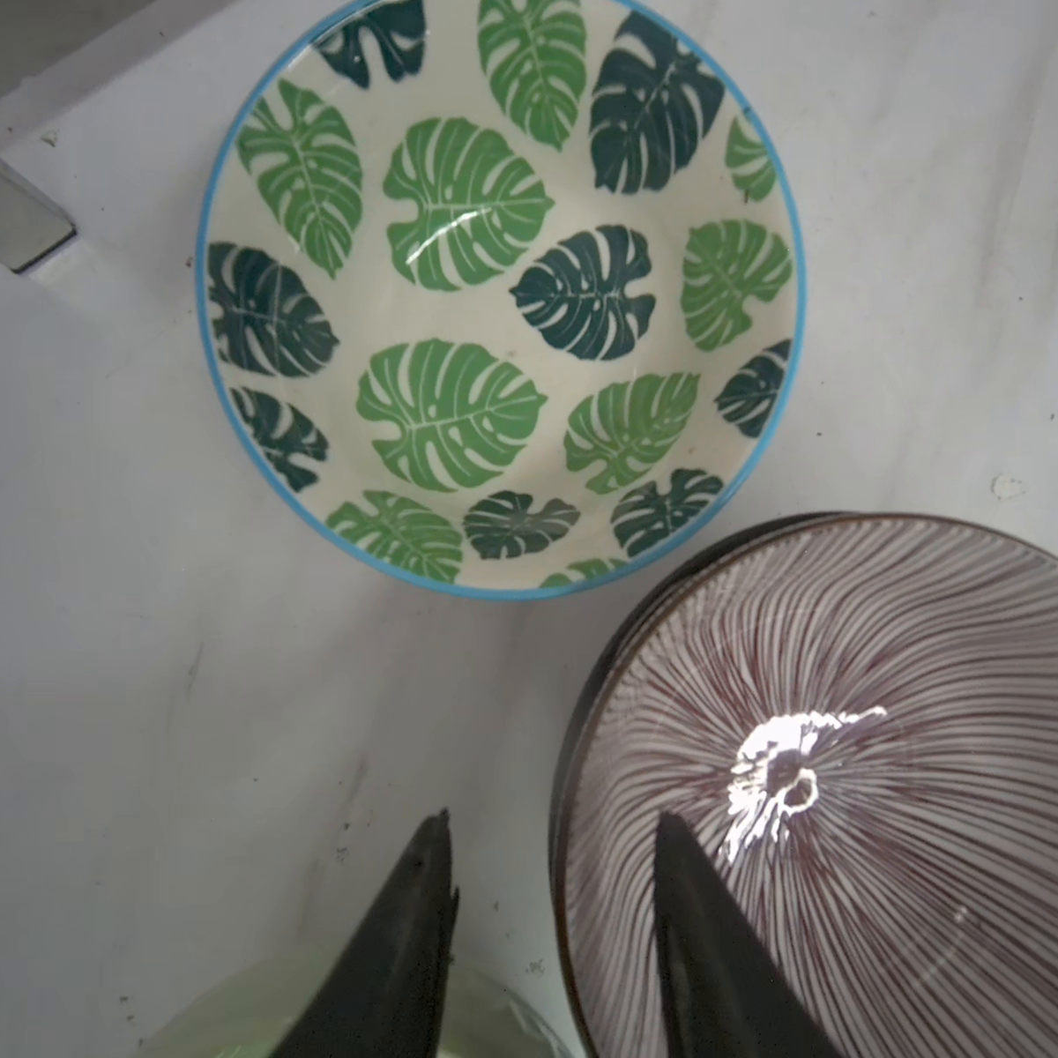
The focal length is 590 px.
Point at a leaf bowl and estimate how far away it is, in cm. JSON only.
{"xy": [502, 258], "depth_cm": 16.6}
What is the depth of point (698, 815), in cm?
14.0
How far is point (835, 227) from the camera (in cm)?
18.5
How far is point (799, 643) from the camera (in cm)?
13.6
